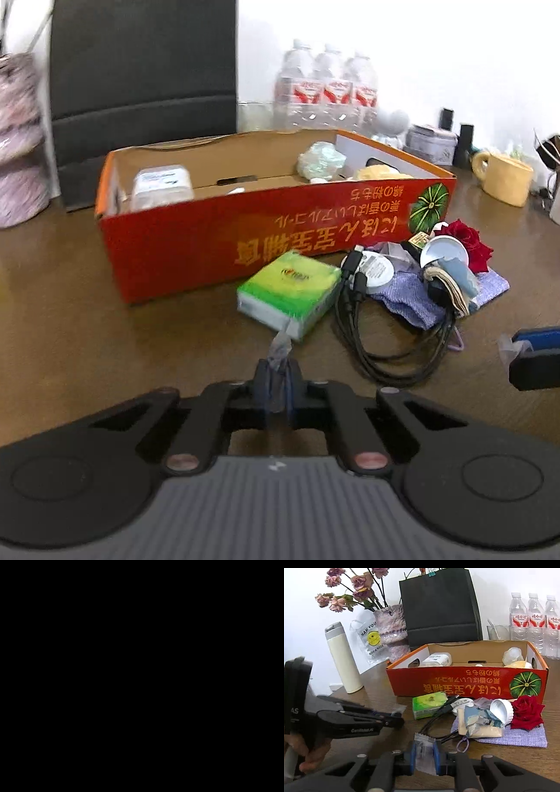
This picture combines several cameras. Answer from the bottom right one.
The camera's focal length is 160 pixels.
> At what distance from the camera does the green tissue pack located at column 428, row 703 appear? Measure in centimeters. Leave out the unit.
28.3
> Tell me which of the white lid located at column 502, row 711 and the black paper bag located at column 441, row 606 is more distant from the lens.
black paper bag
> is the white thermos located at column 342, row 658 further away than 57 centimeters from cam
No
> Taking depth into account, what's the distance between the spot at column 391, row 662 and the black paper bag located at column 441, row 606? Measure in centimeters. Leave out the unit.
31.8
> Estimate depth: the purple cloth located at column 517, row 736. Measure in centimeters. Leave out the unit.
18.2
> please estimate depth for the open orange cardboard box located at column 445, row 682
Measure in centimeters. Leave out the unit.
30.3
